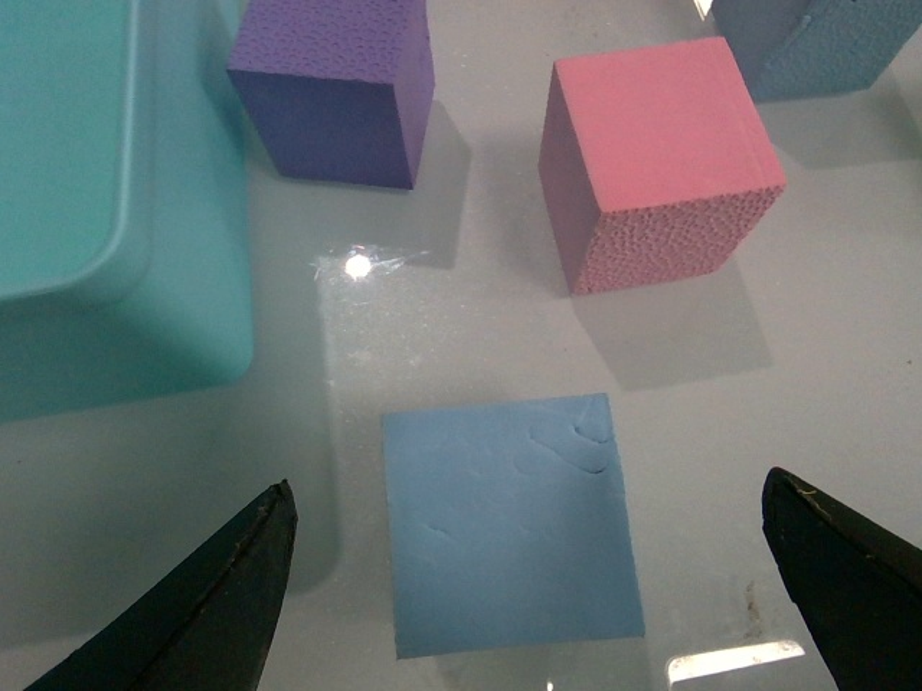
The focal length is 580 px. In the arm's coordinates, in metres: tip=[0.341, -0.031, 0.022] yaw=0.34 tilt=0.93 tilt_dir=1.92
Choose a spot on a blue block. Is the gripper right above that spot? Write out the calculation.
Blue block: at (510, 536)
Going straight down, the gripper lands at: (495, 511)
Gap right in the picture ≈ 0.003 m
Gap up in the picture ≈ -0.006 m
Picture right, in the arm's axes = (cos(yaw), sin(yaw)) = (cos(0.34), sin(0.34)) = (0.943, 0.333)
Picture up, in the arm's axes = (-sin(yaw), cos(yaw)) = (-0.333, 0.943)
Move = gap right × picture right + gap up × picture up = 0.003 × (0.943, 0.333) + (-0.006) × (-0.333, 0.943) = (0.005, -0.005) m
Goal = tip + move = (0.341, -0.031) + (0.005, -0.005) = (0.346, -0.036) m
Distance to move = √(0.005² + (-0.005)²) = 0.007 m
Lined up (within 0.02 m)? 0.007 < 0.02, so yes
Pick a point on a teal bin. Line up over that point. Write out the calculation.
Teal bin: at (126, 255)
Going straight down, the gripper lands at: (495, 511)
Gap right in the picture ≈ -0.085 m
Gap up in the picture ≈ 0.049 m
Picture right, in the arm's axes = (cos(yaw), sin(yaw)) = (cos(0.34), sin(0.34)) = (0.943, 0.333)
Picture up, in the arm's axes = (-sin(yaw), cos(yaw)) = (-0.333, 0.943)
Move = gap right × picture right + gap up × picture up = -0.085 × (0.943, 0.333) + 0.049 × (-0.333, 0.943) = (-0.096, 0.018) m
Goal = tip + move = (0.341, -0.031) + (-0.096, 0.018) = (0.245, -0.013) m
Distance to move = √((-0.096)² + 0.018²) = 0.098 m
Lined up to begin with (within 0.02 m)? 0.098 ≥ 0.02, so no
